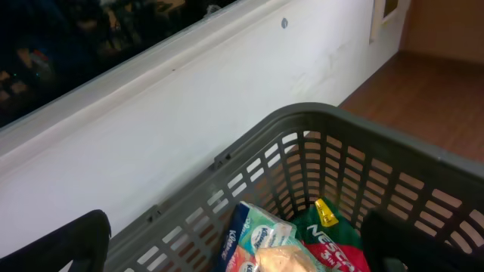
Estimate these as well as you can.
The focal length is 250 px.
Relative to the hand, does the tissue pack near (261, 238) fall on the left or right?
Right.

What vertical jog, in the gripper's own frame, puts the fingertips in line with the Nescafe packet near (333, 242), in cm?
Down: 26.5 centimetres.

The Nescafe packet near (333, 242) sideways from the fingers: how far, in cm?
Right: 15.1 centimetres.

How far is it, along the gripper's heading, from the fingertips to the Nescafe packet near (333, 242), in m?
Around 0.217 metres.

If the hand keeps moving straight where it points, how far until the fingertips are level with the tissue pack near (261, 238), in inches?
Around 6.5 inches.

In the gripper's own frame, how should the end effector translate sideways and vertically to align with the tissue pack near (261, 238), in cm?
Right: 2.6 centimetres and down: 19.7 centimetres.

